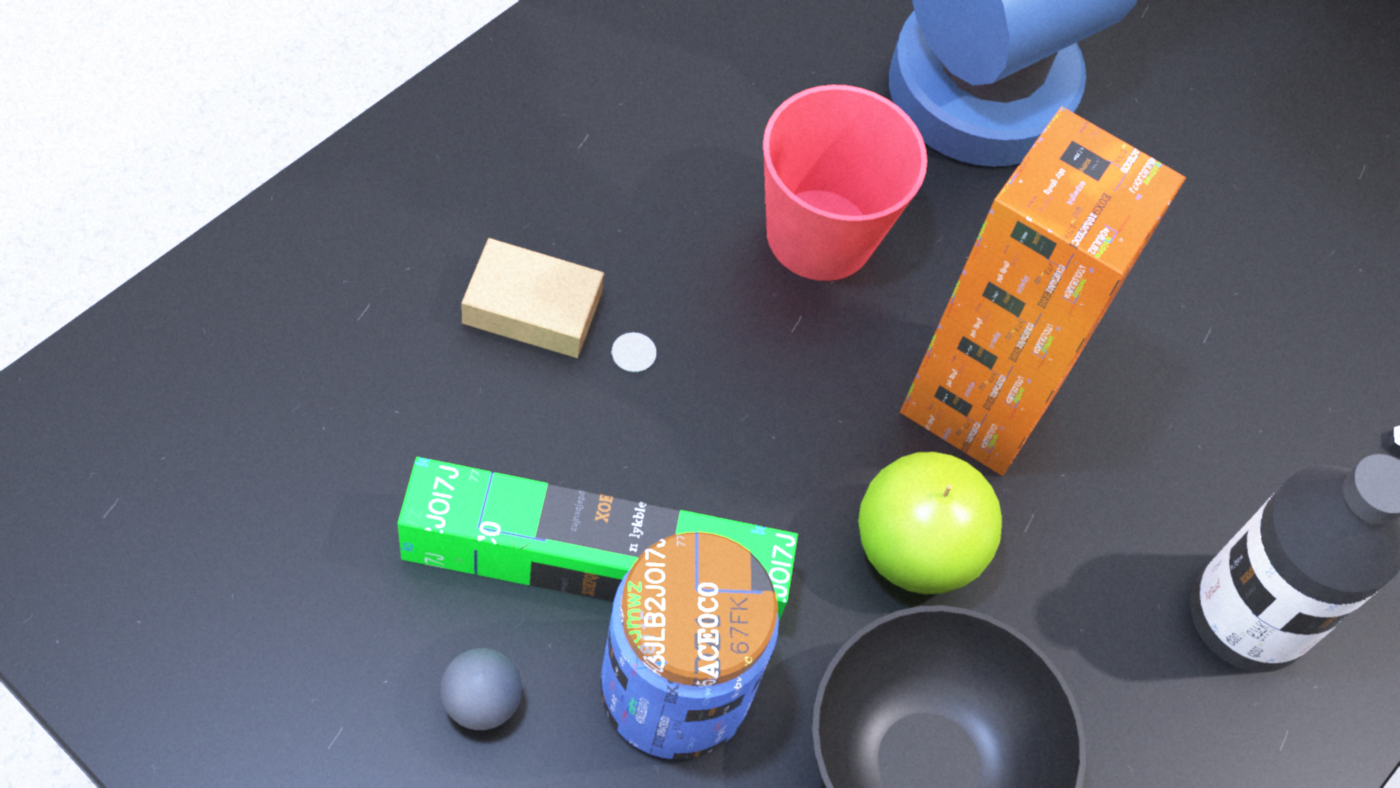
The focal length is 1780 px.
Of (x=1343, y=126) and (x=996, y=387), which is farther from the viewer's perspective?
(x=1343, y=126)

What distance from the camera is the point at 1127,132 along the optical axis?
1111 millimetres

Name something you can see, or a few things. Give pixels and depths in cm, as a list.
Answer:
- box (1037, 286): 84.3 cm

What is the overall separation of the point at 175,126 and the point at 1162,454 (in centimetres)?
131.3

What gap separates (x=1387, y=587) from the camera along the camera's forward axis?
980 millimetres

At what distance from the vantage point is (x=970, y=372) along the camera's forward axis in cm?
92.8

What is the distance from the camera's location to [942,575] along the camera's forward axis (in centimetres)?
90.3

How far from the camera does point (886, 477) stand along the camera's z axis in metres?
0.916

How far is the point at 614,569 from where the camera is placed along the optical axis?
0.888 metres

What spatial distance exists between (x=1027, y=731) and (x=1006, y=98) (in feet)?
1.260

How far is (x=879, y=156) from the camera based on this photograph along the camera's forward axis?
102.1 centimetres

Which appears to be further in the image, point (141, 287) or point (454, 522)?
point (141, 287)

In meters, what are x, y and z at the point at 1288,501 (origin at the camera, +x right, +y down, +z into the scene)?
(0.284, 0.052, 0.859)

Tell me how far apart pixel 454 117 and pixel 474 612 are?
31.4 cm

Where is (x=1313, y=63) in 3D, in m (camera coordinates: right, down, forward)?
(0.398, -0.214, 1.155)

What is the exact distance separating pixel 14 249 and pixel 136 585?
3.555 feet

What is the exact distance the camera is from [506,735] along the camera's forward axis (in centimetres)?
88.7

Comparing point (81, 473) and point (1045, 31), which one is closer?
point (81, 473)
